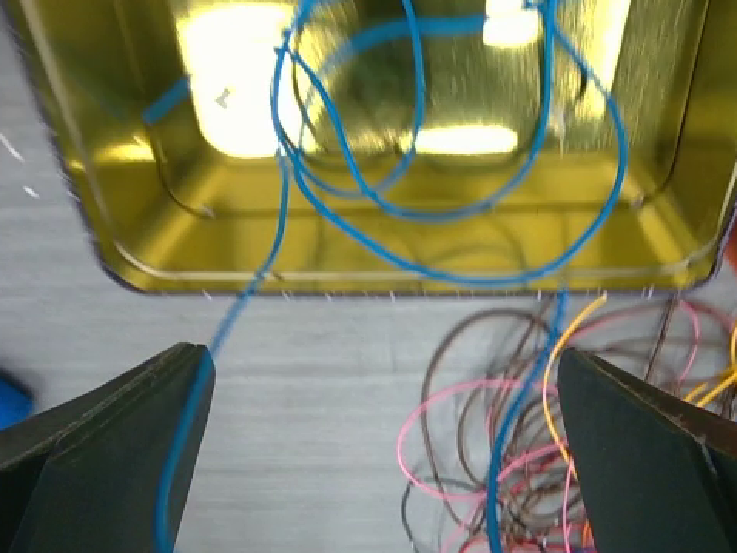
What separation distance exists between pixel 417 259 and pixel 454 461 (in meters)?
0.139

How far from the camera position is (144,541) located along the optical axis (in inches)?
4.11

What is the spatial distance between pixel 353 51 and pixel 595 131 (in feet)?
0.258

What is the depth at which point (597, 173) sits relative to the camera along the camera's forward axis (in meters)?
0.194

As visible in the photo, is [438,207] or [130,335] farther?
[130,335]

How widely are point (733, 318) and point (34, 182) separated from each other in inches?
10.30

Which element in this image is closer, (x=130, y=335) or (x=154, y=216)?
(x=154, y=216)

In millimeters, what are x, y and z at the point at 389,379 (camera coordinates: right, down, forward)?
(9, 44, 257)

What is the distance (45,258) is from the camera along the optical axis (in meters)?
0.237

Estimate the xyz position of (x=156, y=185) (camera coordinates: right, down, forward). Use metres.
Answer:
(-0.067, -0.029, 0.195)

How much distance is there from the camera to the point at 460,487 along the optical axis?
29.3 cm

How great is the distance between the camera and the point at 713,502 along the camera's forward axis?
72mm

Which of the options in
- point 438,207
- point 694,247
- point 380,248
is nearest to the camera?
point 694,247

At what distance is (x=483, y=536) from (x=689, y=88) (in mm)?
242

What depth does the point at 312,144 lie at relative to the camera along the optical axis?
19.9 cm

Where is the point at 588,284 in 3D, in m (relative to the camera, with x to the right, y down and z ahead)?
(0.059, 0.002, 0.160)

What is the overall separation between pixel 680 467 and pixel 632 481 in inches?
0.69

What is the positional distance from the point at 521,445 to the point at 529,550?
8.2cm

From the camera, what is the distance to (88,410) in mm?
96

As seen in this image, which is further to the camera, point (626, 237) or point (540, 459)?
point (540, 459)

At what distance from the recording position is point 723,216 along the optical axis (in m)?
0.147

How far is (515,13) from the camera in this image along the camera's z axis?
0.558ft

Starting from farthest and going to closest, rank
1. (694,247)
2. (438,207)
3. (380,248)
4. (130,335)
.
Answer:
(130,335), (438,207), (380,248), (694,247)
